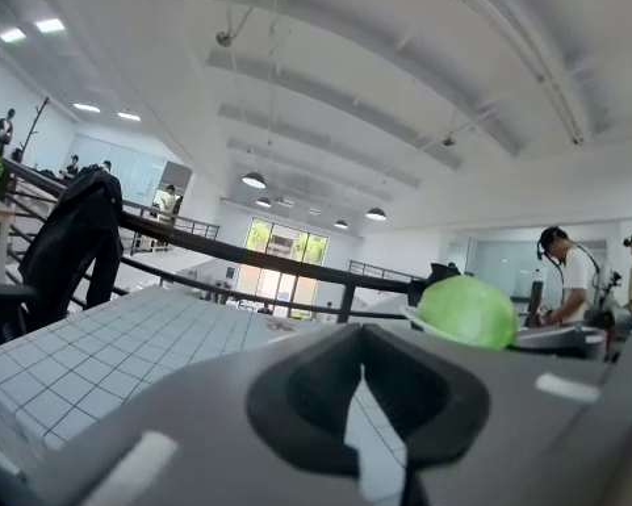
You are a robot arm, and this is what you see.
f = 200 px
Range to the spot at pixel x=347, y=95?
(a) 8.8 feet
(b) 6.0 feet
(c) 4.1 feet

a

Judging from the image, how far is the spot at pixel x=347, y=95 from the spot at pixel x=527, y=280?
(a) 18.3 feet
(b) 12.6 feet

a

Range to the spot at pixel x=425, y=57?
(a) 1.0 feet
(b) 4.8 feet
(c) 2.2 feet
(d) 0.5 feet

b

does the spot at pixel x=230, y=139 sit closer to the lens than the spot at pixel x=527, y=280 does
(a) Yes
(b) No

b

